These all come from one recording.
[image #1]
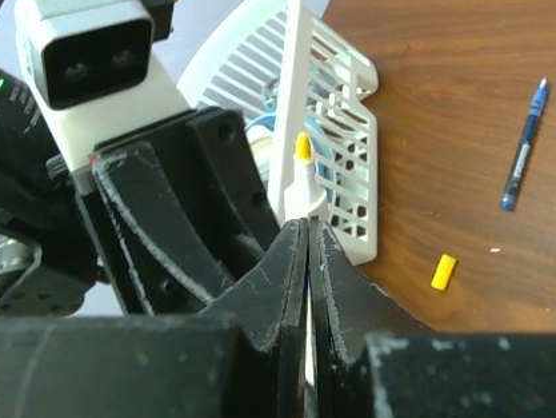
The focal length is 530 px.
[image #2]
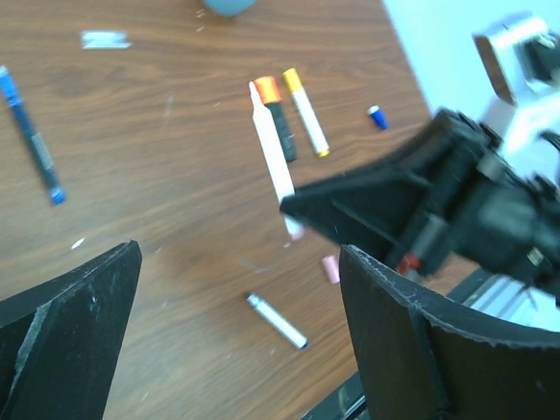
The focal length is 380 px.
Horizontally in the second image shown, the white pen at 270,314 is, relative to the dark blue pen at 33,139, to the right.
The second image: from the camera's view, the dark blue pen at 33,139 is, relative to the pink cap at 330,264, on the left.
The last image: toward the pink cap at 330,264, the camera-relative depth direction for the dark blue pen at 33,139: farther
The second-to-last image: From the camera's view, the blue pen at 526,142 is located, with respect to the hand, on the right.
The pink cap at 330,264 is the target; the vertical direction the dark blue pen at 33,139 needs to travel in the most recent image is down.
